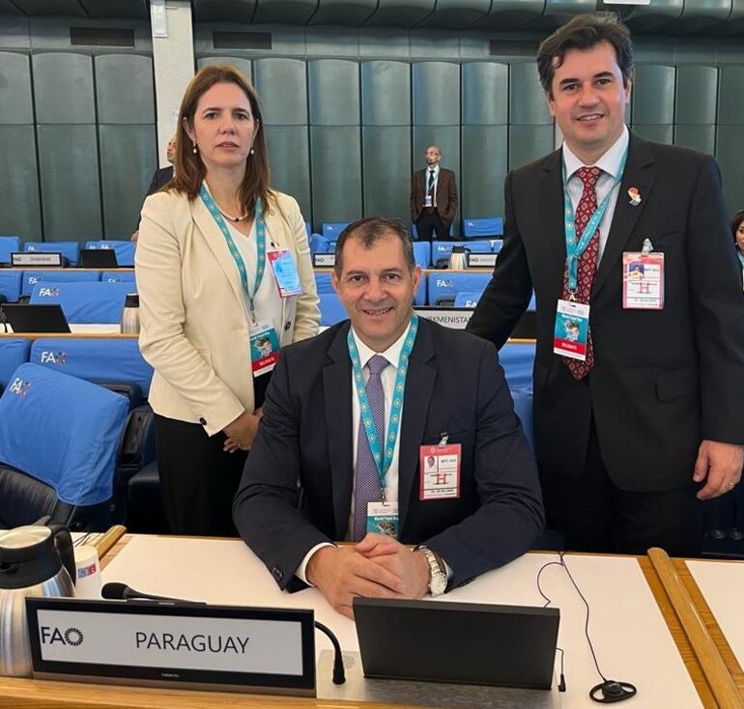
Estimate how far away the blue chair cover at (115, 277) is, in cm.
612.1
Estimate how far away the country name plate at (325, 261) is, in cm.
650.4
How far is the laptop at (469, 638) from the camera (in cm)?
108.6
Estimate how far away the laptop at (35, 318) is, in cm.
413.5
